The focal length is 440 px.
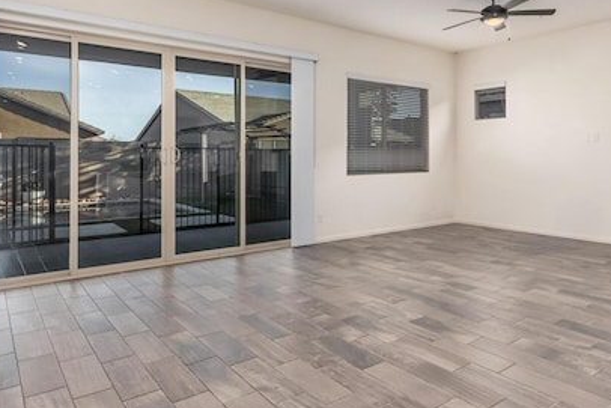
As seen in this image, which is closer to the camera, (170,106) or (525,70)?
(170,106)

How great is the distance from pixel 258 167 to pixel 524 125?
13.6 feet

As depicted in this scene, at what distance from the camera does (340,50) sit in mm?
6034

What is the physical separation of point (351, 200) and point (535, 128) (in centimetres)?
303

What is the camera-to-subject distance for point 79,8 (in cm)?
425

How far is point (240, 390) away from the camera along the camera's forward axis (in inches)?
92.0

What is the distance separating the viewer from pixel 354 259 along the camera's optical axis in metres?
5.07

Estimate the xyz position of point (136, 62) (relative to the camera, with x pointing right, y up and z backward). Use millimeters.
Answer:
(-1782, 1519, -4737)

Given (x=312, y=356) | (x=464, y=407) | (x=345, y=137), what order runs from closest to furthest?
(x=464, y=407) → (x=312, y=356) → (x=345, y=137)

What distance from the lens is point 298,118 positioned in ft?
18.6

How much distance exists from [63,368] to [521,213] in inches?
244

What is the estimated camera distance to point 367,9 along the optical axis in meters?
5.22

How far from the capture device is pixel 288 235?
19.7 feet

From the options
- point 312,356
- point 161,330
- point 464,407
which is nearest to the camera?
point 464,407

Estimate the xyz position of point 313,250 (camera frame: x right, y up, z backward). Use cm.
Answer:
(12, -56, -559)

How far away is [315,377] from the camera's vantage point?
2.44 m

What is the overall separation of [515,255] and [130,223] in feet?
15.0

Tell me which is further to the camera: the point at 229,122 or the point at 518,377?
the point at 229,122

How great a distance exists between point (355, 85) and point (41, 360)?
495 centimetres

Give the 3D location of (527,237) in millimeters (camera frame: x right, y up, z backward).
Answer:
(3211, -469, -6175)

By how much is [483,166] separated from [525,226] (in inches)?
47.0

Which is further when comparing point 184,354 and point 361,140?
point 361,140

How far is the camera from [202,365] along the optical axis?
263cm
